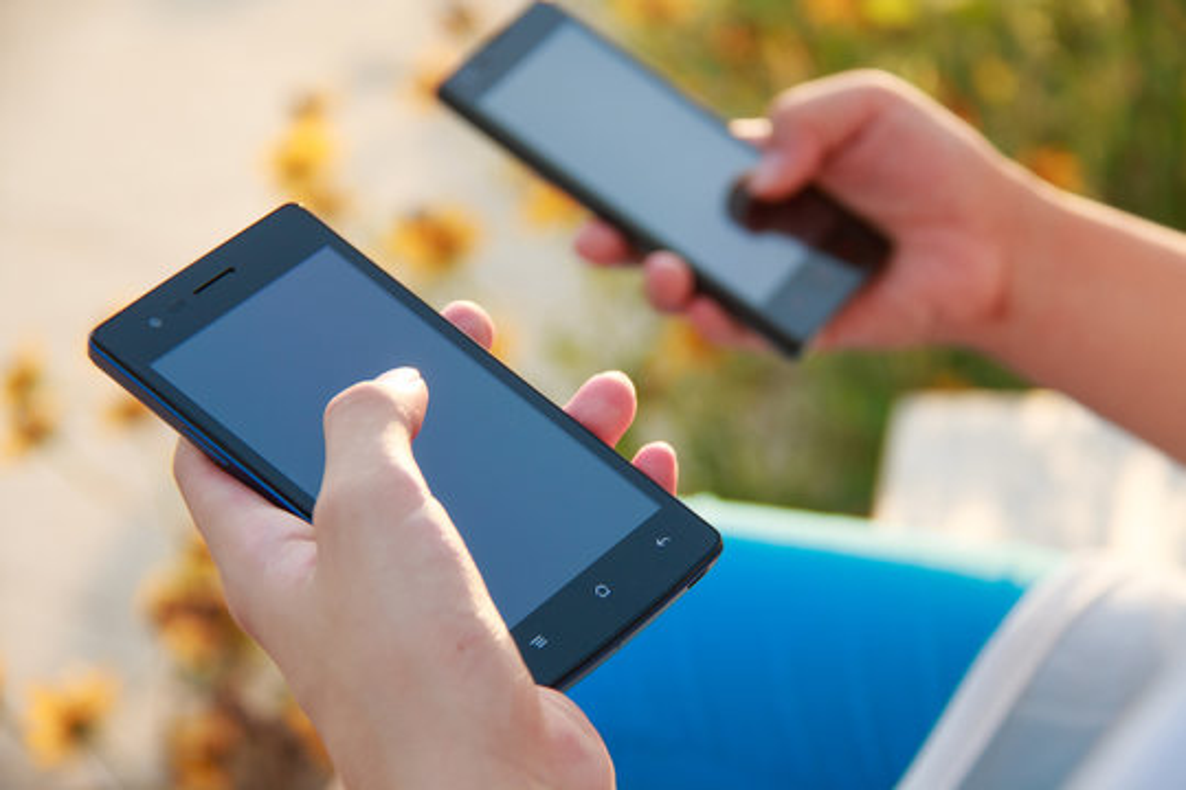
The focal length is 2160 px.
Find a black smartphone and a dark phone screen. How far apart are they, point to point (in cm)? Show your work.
Black smartphone: at (468, 442), depth ≈ 47.3 cm
Dark phone screen: at (455, 448), depth ≈ 47.3 cm
Gap across the image ≈ 0.3 cm
Depth gap = 47.3 − 47.3 = 0.0 cm
Straight-line distance = √(gap across the image² + depth gap²) = √(0.3² + 0.0²) = 0.3 cm
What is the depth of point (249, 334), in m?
0.48
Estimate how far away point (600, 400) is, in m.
0.47
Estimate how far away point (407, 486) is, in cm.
38.1
